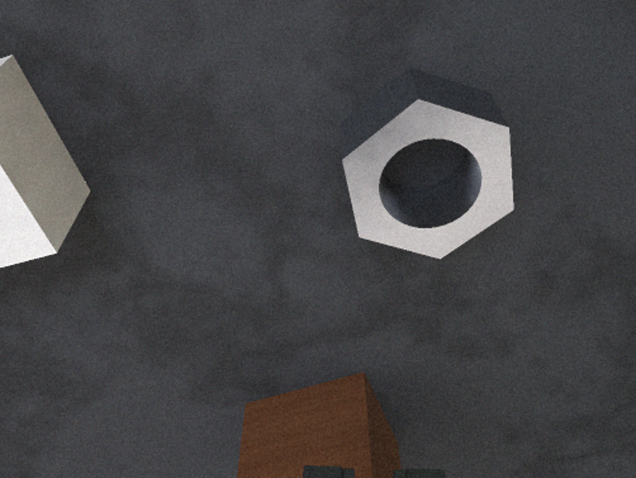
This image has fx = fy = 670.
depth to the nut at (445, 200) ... 14.6 cm
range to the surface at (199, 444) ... 20.5 cm
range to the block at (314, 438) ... 17.4 cm
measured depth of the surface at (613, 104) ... 14.3 cm
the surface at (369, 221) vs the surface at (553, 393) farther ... the surface at (553, 393)
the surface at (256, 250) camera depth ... 16.4 cm
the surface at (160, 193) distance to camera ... 15.5 cm
